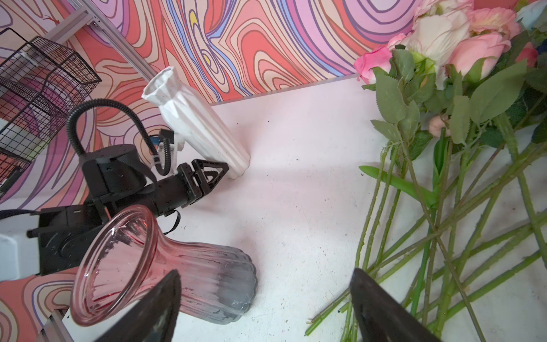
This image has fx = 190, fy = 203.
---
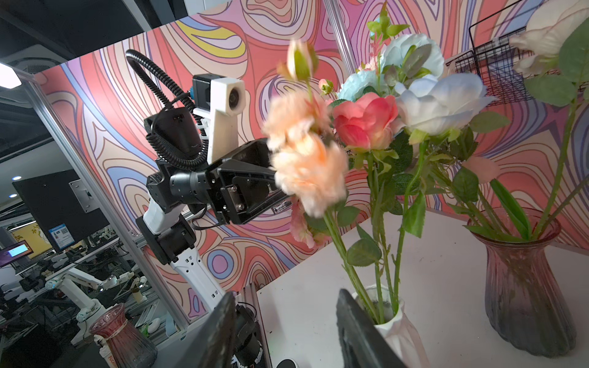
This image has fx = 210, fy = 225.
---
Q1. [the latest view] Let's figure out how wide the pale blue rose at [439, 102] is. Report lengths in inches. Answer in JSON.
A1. {"value_in": 1.6}

